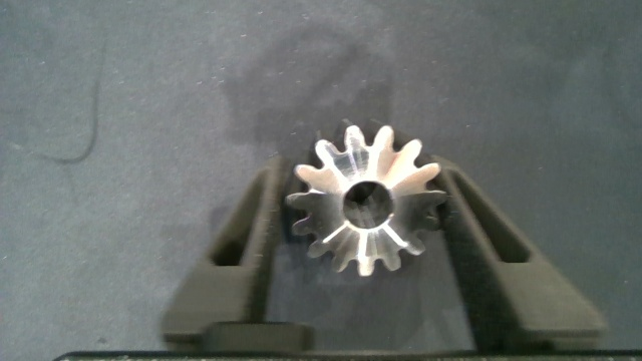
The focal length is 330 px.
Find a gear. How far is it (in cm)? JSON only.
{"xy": [368, 204], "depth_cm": 10.6}
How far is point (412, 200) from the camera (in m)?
0.095
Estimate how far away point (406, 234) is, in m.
0.098
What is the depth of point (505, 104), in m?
0.123
